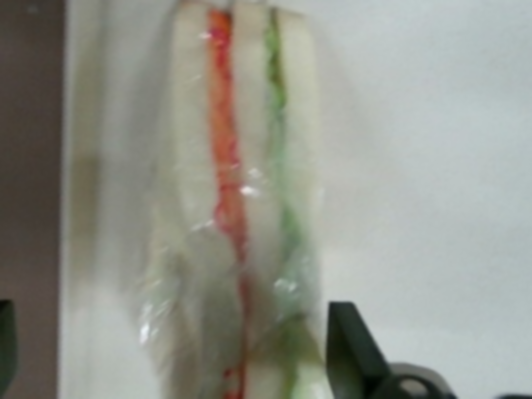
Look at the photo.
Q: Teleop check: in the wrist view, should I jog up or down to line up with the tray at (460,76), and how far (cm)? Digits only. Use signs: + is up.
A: +6.7
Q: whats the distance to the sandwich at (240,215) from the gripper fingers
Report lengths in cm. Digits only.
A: 3.5
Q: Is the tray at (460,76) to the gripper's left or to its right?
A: right
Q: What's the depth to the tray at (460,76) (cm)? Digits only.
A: 20.9
